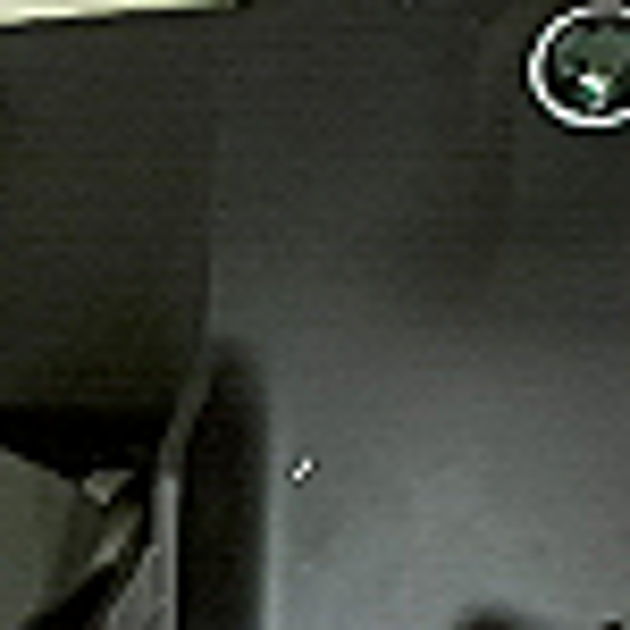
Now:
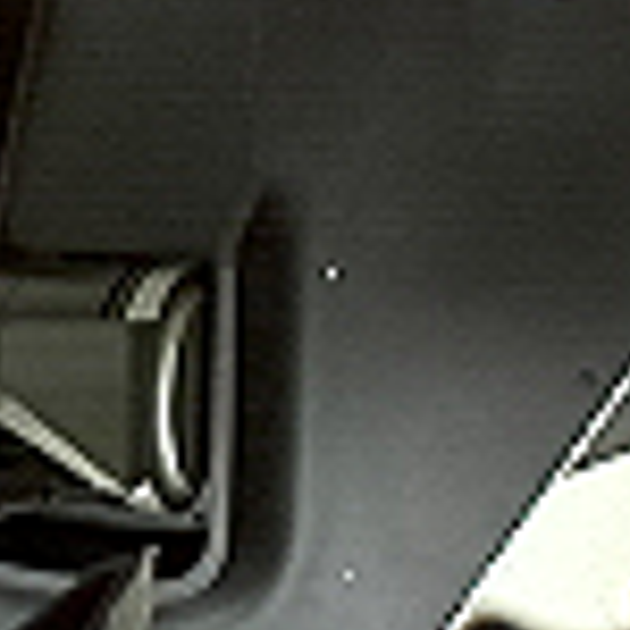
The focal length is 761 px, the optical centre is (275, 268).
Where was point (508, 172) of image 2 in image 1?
[517, 354]
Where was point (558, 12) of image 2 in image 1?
[579, 158]
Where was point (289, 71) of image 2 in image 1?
[253, 213]
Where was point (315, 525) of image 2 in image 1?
out of view
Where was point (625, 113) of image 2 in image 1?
out of view
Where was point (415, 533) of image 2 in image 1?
out of view
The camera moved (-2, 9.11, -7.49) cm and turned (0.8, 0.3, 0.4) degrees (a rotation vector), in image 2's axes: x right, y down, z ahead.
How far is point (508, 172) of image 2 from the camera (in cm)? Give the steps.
Match in image 1: (517, 354)
Lens distortion: small
Without the rotation = (517, 354) rotated by (-0.8, -0.3, -0.4) degrees = (514, 363)
Shift in y = 363 − 172 = 191 px
Pixels from centre = 363 − 268 = 95 px
Depth = (focal length × move down − pixels from centre × move ahead) ÷ shift = (761 × 9.11 − 95 × (-7.49)) ÷ 191 = (6932.71 − (-711.55)) ÷ 191 = 7644.26 ÷ 191 = 40.0 cm
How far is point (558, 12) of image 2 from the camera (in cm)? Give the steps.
Match in image 1: (579, 158)
Lens distortion: small
Without the rotation = (579, 158) rotated by (-0.8, -0.3, -0.4) degrees = (573, 167)
Shift in y = 167 − 12 = 155 px
Pixels from centre = 167 − 268 = -101 px
Depth = (focal length × move down − pixels from centre × move ahead) ÷ shift = (761 × 9.11 − (-101) × (-7.49)) ÷ 155 = (6932.71 − 756.49) ÷ 155 = 6176.22 ÷ 155 = 39.8 cm
